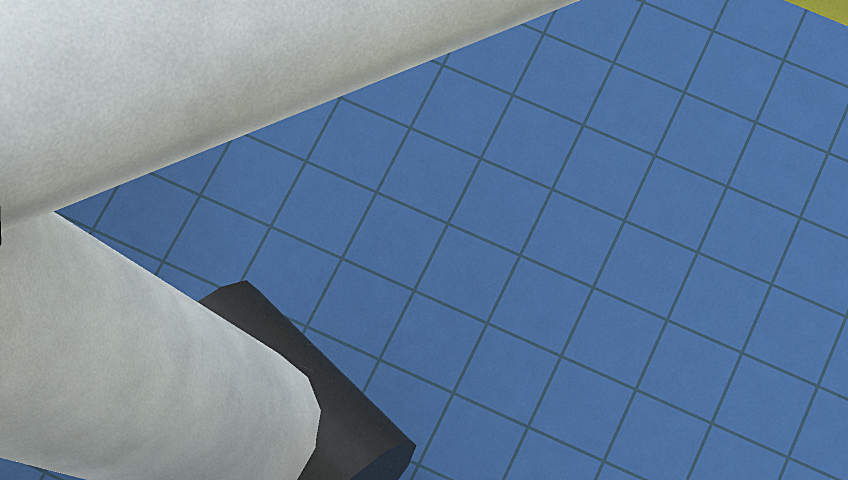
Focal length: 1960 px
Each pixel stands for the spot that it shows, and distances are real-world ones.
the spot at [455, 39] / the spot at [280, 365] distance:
248 millimeters.
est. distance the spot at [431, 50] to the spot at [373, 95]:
511 millimeters.
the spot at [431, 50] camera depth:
375 millimeters.
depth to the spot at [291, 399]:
601 millimeters.
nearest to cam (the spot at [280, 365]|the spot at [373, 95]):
The spot at [280, 365].
